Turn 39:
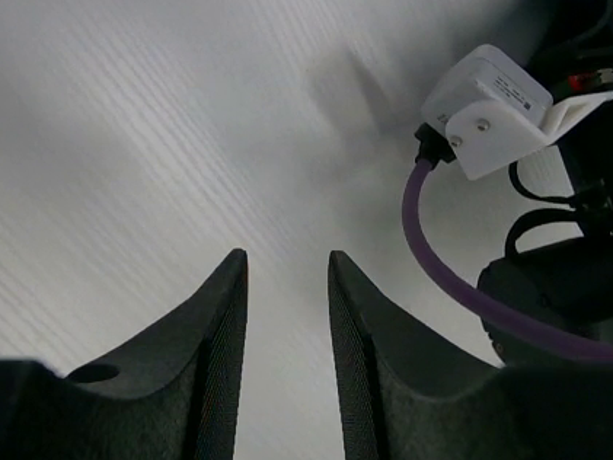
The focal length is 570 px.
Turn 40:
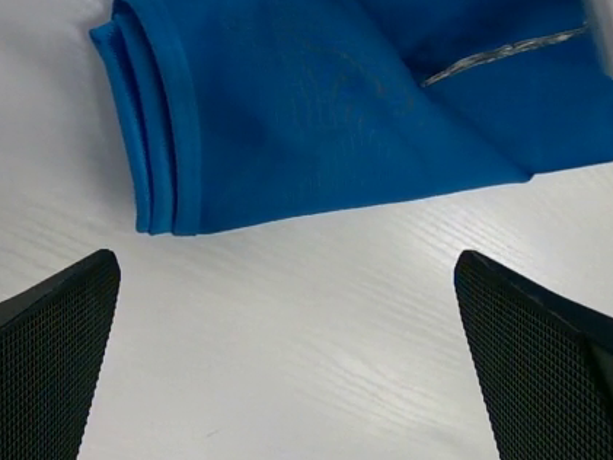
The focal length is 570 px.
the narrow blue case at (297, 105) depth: 7.9 in
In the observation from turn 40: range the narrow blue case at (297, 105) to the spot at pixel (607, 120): 6.3 in
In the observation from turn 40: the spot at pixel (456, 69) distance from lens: 8.8 in
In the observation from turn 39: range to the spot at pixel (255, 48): 10.1 in
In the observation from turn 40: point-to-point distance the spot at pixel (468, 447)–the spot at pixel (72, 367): 11.2 in
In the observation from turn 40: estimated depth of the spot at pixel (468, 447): 13.5 in
